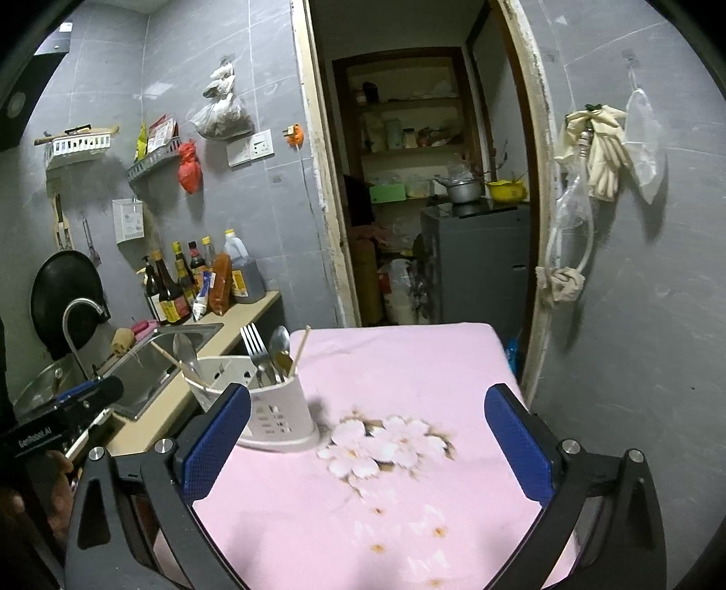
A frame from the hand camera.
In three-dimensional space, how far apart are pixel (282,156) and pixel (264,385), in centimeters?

70.2 cm.

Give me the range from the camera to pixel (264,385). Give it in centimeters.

35.2 cm.

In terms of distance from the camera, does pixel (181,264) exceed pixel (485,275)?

No.

